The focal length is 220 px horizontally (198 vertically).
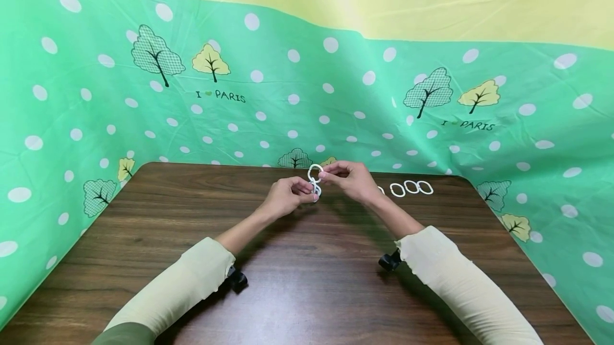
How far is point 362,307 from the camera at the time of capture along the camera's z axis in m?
0.414

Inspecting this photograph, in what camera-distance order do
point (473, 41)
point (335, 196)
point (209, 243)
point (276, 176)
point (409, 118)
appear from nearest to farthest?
point (209, 243) < point (473, 41) < point (409, 118) < point (335, 196) < point (276, 176)

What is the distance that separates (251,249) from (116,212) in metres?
0.359

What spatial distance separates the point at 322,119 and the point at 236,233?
35.2 cm

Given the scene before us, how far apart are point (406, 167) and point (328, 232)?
33.8 centimetres

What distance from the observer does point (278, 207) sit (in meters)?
0.450

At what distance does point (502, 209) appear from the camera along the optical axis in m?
0.567

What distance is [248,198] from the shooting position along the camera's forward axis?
595mm

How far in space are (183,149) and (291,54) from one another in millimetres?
425

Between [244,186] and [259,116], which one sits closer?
[259,116]

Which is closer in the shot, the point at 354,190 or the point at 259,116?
the point at 354,190

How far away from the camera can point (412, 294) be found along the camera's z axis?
1.424ft

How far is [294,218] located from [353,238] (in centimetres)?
14.8

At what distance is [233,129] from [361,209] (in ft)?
1.330

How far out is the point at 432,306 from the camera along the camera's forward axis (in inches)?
16.58

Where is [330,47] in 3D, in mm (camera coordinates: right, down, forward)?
(52, -233, 371)

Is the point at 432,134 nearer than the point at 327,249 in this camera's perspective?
No

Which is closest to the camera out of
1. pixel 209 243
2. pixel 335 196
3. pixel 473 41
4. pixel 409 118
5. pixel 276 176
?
pixel 209 243

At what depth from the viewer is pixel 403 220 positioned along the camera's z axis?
396 millimetres

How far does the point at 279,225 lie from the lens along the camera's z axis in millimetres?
541

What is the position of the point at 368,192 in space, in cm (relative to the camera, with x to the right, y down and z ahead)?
(13.4, 4.1, 43.0)

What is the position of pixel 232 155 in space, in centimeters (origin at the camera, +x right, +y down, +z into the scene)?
(-19.8, -5.8, 66.5)

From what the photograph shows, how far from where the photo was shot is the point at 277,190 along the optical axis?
0.480 m
